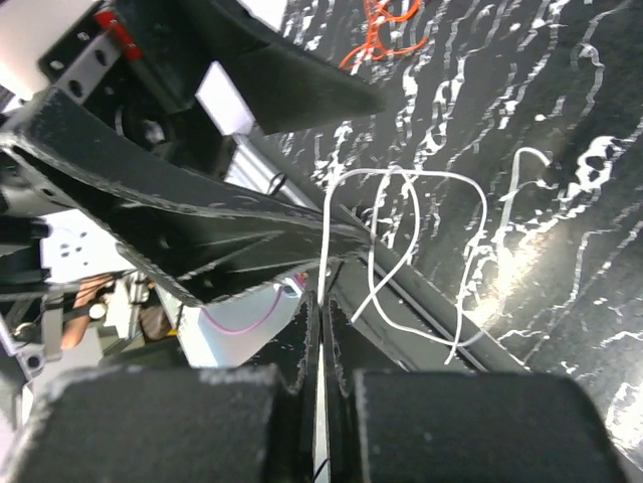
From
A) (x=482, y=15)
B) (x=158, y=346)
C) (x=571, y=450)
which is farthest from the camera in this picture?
(x=158, y=346)

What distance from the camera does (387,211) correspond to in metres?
0.485

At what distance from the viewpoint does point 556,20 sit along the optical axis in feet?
1.089

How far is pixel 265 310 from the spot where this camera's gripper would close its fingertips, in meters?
0.575

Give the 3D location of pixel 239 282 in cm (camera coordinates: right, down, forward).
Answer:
(-3.8, 1.6, 17.4)

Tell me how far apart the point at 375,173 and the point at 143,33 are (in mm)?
362

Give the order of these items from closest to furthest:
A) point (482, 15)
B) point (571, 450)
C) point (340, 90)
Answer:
point (571, 450)
point (340, 90)
point (482, 15)

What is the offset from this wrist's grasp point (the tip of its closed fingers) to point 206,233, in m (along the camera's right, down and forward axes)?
(-0.045, -0.024, 0.006)

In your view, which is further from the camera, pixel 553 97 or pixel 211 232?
pixel 553 97

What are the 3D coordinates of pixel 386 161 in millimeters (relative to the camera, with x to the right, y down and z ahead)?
(75, -103, 483)

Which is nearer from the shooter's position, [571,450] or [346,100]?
[571,450]

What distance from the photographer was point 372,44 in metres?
0.492

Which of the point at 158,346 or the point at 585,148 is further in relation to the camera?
the point at 158,346

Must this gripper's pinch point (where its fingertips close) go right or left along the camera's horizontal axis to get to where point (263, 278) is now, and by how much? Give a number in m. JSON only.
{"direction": "left", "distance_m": 0.025}

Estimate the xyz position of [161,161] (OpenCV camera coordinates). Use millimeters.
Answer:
(-56, -29, 133)

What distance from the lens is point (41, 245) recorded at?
0.436 meters

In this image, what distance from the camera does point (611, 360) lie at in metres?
0.310

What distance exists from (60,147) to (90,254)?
1.291 feet

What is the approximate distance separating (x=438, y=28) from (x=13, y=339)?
754 mm

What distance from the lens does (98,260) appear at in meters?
0.454

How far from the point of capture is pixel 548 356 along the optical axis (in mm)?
346

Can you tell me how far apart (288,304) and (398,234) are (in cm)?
25.5

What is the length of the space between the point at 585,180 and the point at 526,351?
15.9 centimetres

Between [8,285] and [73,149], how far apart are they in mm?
418

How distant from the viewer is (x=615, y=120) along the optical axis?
0.303 m

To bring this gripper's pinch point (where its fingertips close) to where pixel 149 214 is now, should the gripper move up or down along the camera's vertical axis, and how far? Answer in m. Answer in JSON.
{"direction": "up", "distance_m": 0.031}

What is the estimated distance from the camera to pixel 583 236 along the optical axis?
0.322m
